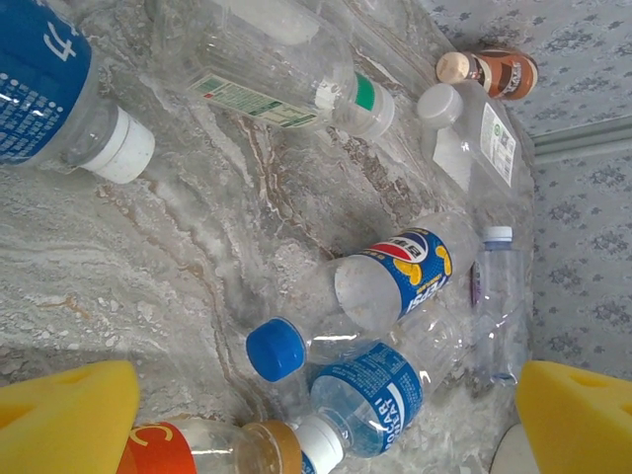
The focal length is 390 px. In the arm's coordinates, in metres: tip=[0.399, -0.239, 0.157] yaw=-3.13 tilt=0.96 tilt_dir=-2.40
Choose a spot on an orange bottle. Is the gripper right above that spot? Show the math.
Orange bottle: pixel (188, 449)
Where the gripper would land: (119, 334)
Error right in the image ≈ 0.015 m
Error up in the image ≈ -0.045 m
Image right, in the arm's axes = (cos(yaw), sin(yaw)) = (cos(-3.13), sin(-3.13)) = (-1.000, -0.012)
Image up, in the arm's axes = (-sin(yaw), cos(yaw)) = (0.012, -1.000)
Move = error right * image right + error up * image up = 0.015 * (-1.000, -0.012) + (-0.045) * (0.012, -1.000) = (-0.016, 0.045) m
Goal = tip + move = (0.399, -0.239) + (-0.016, 0.045) = (0.383, -0.194) m
Distance to move = sqrt((-0.016)^2 + 0.045^2) = 0.048 m
Lined up (within 0.02 m)? 0.048 >= 0.02, so no
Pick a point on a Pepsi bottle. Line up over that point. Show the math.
Pepsi bottle: pixel (400, 276)
Where the gripper would land: (119, 334)
Error right in the image ≈ 0.153 m
Error up in the image ≈ 0.030 m
Image right, in the arm's axes = (cos(yaw), sin(yaw)) = (cos(-3.13), sin(-3.13)) = (-1.000, -0.012)
Image up, in the arm's axes = (-sin(yaw), cos(yaw)) = (0.012, -1.000)
Move = error right * image right + error up * image up = 0.153 * (-1.000, -0.012) + 0.030 * (0.012, -1.000) = (-0.153, -0.032) m
Goal = tip + move = (0.399, -0.239) + (-0.153, -0.032) = (0.246, -0.271) m
Distance to move = sqrt((-0.153)^2 + (-0.032)^2) = 0.156 m
Lined up before the move (within 0.02 m)? 0.156 >= 0.02, so no
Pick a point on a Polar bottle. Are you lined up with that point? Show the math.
Polar bottle: pixel (370, 390)
Where the gripper would land: (119, 334)
Error right in the image ≈ 0.129 m
Error up in the image ≈ -0.038 m
Image right, in the arm's axes = (cos(yaw), sin(yaw)) = (cos(-3.13), sin(-3.13)) = (-1.000, -0.012)
Image up, in the arm's axes = (-sin(yaw), cos(yaw)) = (0.012, -1.000)
Move = error right * image right + error up * image up = 0.129 * (-1.000, -0.012) + (-0.038) * (0.012, -1.000) = (-0.129, 0.036) m
Goal = tip + move = (0.399, -0.239) + (-0.129, 0.036) = (0.270, -0.203) m
Distance to move = sqrt((-0.129)^2 + 0.036^2) = 0.134 m
Lined up (within 0.02 m)? 0.134 >= 0.02, so no
